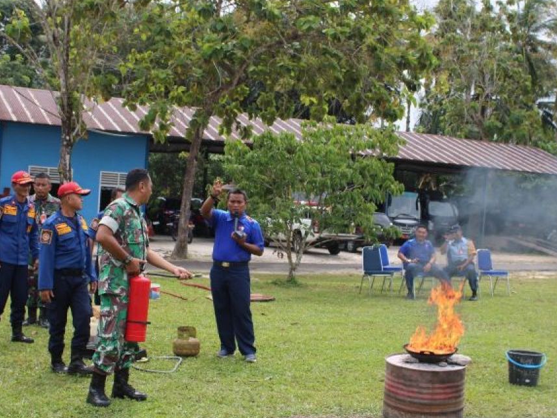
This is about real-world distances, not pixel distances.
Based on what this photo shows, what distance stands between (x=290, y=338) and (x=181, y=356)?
1826 mm

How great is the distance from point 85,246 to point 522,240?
75.8ft

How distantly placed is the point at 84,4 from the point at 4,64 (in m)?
19.2

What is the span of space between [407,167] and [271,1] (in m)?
16.9

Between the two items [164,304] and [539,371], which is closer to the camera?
[539,371]

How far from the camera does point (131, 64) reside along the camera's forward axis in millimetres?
14677

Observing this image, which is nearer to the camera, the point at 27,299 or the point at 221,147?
the point at 27,299

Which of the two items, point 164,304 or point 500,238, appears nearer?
point 164,304

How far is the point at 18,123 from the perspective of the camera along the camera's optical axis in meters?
21.4

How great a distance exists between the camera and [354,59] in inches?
546

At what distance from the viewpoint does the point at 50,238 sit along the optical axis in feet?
21.0

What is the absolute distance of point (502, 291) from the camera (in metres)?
15.8

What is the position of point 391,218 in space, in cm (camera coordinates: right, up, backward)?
(447, -39, -2917)

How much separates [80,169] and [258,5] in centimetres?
1119

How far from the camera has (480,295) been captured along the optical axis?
1478 centimetres

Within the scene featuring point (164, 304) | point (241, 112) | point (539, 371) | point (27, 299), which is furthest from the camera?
point (241, 112)

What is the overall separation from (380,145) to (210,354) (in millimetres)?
8025

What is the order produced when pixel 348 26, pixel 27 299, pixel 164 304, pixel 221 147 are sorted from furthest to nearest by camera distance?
pixel 221 147, pixel 348 26, pixel 164 304, pixel 27 299

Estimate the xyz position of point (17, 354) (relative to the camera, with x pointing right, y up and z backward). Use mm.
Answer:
(-2546, -1422, -7166)

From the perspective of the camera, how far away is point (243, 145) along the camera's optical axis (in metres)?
14.4

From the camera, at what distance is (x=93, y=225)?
261 inches

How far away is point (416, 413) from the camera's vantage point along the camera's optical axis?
531 cm

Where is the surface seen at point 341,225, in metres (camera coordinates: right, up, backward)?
(1.24, -0.32, -14.48)
